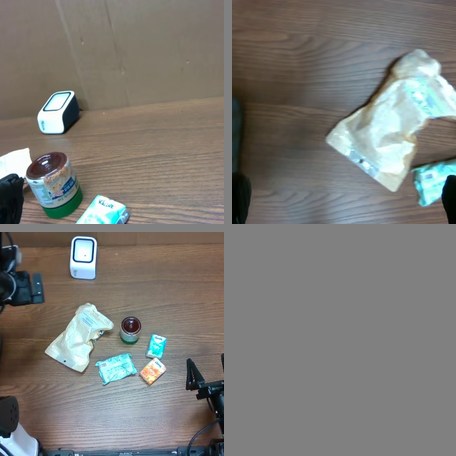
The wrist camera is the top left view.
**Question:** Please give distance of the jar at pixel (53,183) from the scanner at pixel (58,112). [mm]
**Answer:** 311 mm

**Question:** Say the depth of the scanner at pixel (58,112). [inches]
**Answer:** 22.5 in

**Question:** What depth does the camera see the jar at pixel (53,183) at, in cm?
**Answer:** 29.1 cm

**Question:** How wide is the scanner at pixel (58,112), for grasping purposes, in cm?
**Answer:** 11.7 cm

